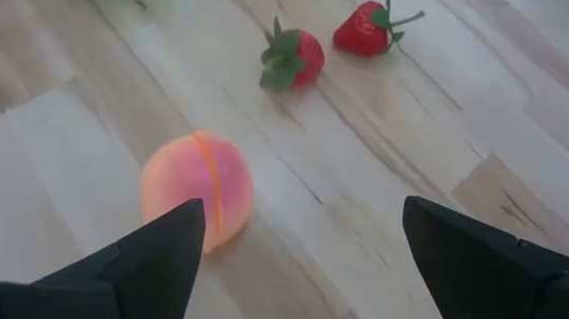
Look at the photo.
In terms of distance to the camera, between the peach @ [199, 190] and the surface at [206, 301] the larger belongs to the surface at [206, 301].
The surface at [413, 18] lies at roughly 25.0 cm from the camera.
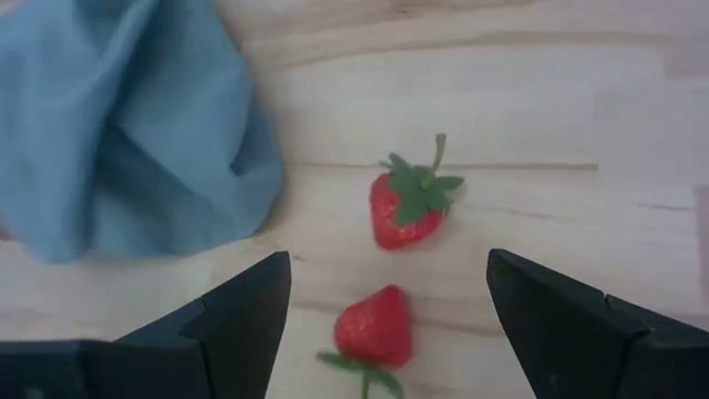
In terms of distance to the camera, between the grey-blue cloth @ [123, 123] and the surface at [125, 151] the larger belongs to the surface at [125, 151].
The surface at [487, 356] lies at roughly 14.7 cm from the camera.
